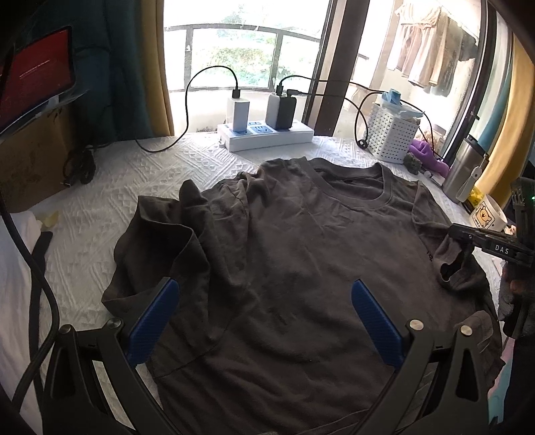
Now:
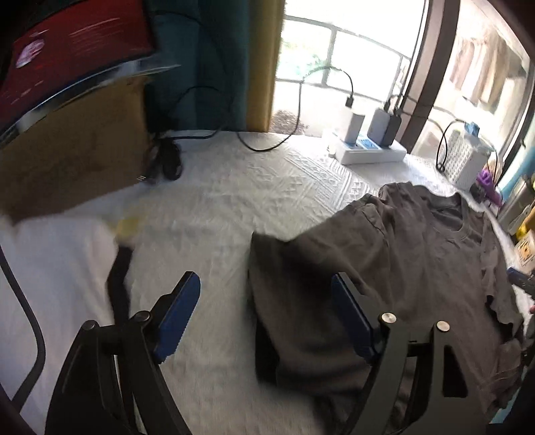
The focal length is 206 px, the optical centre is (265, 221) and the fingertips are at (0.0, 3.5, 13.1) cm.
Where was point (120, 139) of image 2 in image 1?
[49, 155]
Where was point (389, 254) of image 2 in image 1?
[248, 222]
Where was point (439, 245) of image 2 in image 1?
[335, 214]
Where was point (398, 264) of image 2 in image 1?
[259, 232]
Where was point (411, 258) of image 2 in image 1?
[283, 227]
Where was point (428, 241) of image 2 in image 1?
[318, 210]
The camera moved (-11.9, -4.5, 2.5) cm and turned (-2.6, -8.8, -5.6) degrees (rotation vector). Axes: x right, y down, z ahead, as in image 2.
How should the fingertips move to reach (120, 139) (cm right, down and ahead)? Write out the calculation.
In image 1: (49, 155)
Lens distortion: too large to triangulate
Depth ≈ 17.5 cm
Right of the camera ≈ -16.3 cm
Down from the camera ≈ -9.3 cm
Offset = (right, down, depth) - fingertips = (-16.3, -9.3, 17.5) - (0.0, 3.5, 13.1) = (-16.3, -12.8, 4.4) cm
Is that point where the fingertips would close? no
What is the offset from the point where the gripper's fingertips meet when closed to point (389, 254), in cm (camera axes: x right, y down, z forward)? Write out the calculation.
In image 1: (248, 222)
Lens distortion: too large to triangulate
Depth ≈ 19.0 cm
Right of the camera ≈ 13.3 cm
Down from the camera ≈ 3.5 cm
Offset = (right, down, depth) - fingertips = (13.3, 3.5, 19.0) - (0.0, 3.5, 13.1) = (13.3, 0.0, 5.9) cm
Is that point where the fingertips would close? no
